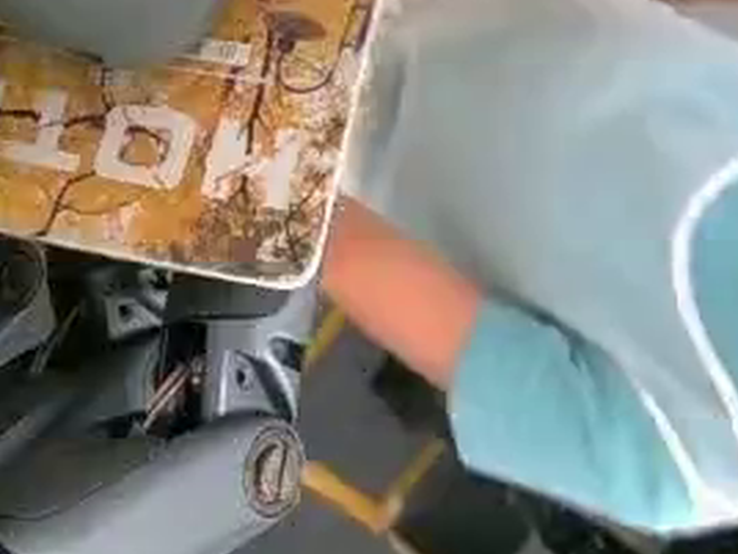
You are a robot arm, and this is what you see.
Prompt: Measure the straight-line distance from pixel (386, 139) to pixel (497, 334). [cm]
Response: 23.1

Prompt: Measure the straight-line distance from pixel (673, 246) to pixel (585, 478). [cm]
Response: 15.4

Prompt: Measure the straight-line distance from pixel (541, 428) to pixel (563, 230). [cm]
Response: 13.3

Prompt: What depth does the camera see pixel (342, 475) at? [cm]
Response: 242.8

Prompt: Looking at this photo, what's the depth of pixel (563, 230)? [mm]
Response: 816

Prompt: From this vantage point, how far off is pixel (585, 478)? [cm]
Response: 78.2

